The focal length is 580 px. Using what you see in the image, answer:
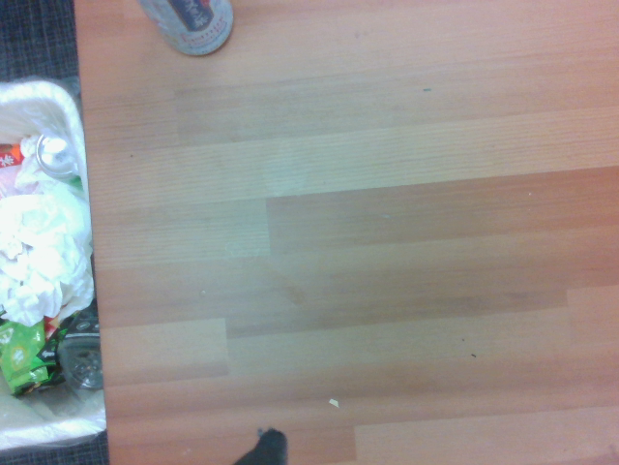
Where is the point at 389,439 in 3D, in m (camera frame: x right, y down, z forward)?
(0.056, 0.153, 0.425)

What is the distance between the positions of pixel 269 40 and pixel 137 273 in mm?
202

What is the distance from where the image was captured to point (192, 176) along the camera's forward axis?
1.452 feet

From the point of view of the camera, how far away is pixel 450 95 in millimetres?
440

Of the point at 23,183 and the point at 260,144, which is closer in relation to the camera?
the point at 260,144

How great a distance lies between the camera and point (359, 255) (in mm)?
435

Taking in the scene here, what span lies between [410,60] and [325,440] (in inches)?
11.31

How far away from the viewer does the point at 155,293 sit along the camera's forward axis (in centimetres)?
43.6

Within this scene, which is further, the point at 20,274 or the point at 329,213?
the point at 20,274

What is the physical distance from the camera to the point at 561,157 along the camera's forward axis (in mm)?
435

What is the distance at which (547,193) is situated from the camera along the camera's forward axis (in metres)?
0.434

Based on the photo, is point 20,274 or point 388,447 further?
point 20,274

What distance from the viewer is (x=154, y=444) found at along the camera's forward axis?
42.9 centimetres

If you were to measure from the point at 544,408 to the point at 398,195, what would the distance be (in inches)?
7.25

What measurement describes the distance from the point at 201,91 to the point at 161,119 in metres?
0.037

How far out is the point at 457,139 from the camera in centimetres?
43.8

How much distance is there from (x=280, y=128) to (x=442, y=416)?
0.242 meters

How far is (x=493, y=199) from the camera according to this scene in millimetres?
435

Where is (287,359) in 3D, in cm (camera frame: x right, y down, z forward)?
(-1.7, 9.8, 43.1)

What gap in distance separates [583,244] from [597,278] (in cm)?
2.6

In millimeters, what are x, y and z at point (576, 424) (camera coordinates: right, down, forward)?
(190, 141, 422)
